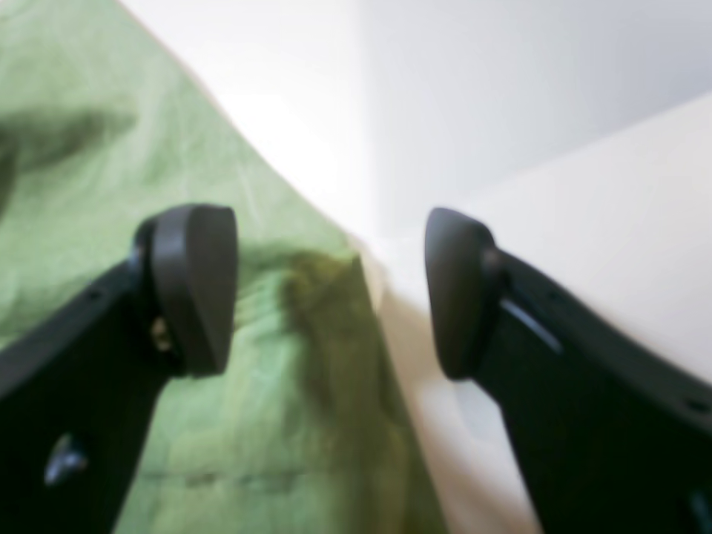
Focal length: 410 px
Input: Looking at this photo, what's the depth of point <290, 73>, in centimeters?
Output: ~16.6 cm.
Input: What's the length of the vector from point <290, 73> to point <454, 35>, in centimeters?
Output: ~6.8 cm.
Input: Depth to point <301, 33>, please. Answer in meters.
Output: ~0.169 m.
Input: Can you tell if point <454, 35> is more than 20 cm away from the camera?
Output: Nope.
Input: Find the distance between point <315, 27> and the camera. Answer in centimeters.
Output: ~16.9 cm.
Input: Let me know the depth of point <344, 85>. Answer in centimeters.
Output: ~16.4 cm.
